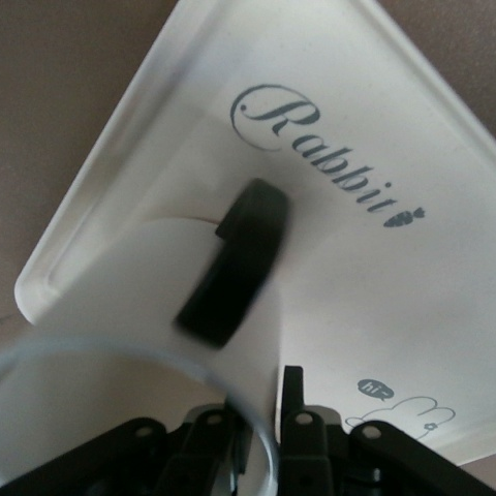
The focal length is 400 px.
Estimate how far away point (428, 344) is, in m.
0.22
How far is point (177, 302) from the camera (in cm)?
12.2
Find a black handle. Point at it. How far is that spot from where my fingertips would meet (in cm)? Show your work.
Where the fingertips would meet: pixel (268, 403), depth ≈ 16.4 cm
Black handle: pixel (238, 262), depth ≈ 12.8 cm
Ahead = object depth - fingertip depth = 12.8 - 16.4 = -3.6 cm
Right of the fingertips ≈ -0.7 cm
Down from the fingertips ≈ -5.9 cm
Total distance = sqrt(ahead^2 + right^2 + down^2) = sqrt((-3.6)^2 + (-0.7)^2 + (-5.9)^2) = 6.9 cm
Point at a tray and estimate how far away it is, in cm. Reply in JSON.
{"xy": [457, 270], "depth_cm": 18.4}
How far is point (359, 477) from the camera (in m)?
0.11
